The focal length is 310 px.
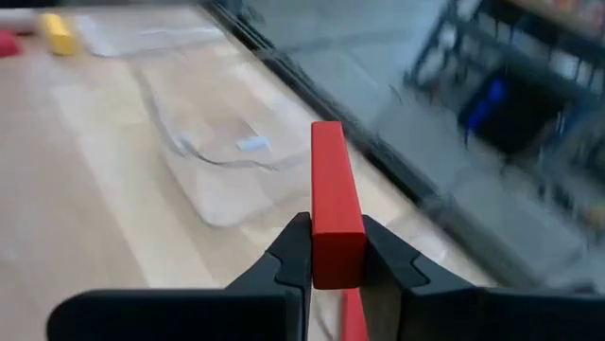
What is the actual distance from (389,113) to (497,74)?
0.749 m

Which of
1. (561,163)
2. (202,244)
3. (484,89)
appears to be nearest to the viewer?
(202,244)

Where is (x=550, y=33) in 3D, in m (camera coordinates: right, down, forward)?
(1.368, -0.777, 1.697)

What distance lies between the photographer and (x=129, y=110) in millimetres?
382

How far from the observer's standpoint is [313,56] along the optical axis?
8.297ft

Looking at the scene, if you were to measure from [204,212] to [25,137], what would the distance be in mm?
206

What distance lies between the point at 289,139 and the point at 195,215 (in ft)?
0.549

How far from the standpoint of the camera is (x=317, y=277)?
87 millimetres

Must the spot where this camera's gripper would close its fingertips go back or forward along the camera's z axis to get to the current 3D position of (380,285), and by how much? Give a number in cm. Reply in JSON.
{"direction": "back", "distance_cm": 3.6}

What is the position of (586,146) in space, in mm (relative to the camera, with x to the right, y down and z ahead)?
(1417, -134, 1533)

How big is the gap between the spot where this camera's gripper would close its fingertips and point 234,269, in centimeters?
20.2

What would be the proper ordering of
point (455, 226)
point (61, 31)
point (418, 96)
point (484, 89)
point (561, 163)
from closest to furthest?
point (455, 226), point (61, 31), point (561, 163), point (484, 89), point (418, 96)

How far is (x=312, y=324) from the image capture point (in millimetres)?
267

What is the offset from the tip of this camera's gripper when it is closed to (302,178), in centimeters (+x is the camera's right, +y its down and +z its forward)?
(-1.5, -1.2, 26.8)

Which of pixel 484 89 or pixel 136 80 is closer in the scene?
pixel 136 80

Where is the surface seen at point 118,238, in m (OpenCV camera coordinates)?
(-0.169, 0.059, 0.275)

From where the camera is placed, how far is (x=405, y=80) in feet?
8.700

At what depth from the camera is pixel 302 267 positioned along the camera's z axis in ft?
0.218

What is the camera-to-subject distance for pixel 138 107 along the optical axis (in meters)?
0.389

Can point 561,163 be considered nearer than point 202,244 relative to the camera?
No

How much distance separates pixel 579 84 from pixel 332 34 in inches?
71.45

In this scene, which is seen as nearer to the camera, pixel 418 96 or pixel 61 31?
pixel 61 31

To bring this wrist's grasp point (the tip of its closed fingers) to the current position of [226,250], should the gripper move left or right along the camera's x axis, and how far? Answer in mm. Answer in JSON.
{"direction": "left", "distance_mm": 86}

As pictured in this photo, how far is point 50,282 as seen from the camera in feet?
0.783

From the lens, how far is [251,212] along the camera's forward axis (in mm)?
327

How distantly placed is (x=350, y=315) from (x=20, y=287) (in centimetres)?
26.2

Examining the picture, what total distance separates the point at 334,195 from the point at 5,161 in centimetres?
36.1
